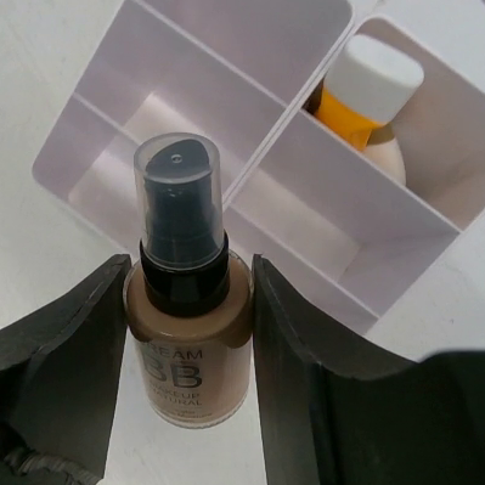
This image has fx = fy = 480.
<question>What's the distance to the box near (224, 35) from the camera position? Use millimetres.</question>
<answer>The depth is 266 millimetres.</answer>
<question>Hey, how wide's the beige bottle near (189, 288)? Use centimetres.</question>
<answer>Probably around 3 centimetres.</answer>
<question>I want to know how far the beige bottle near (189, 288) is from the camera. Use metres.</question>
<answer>I'd say 0.12 metres.</answer>
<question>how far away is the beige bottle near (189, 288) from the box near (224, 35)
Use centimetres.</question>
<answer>About 19 centimetres.</answer>
